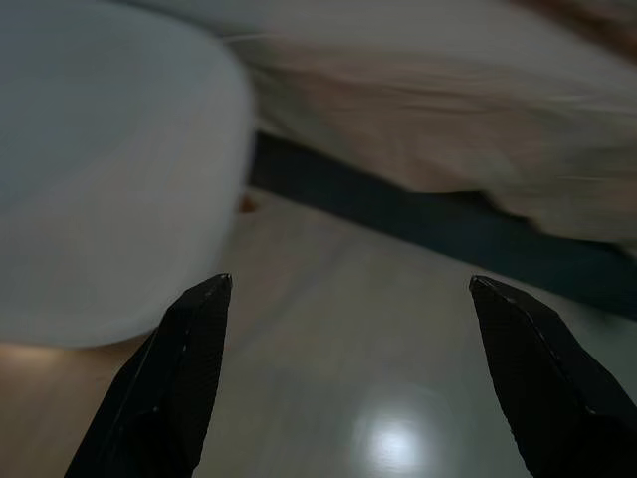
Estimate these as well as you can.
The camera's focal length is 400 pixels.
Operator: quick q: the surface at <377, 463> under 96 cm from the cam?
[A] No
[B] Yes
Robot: [B]
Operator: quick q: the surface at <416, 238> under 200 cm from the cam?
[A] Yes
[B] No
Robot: [A]
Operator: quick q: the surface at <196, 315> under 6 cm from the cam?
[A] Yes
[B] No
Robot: [B]
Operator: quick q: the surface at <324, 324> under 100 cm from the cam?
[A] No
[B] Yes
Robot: [B]
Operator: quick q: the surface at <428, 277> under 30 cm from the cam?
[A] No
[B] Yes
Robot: [A]
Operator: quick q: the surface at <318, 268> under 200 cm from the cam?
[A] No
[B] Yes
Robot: [B]
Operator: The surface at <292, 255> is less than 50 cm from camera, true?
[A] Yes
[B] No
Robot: [B]
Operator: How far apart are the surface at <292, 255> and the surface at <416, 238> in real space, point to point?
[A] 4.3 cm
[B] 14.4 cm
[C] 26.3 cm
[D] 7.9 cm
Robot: [C]
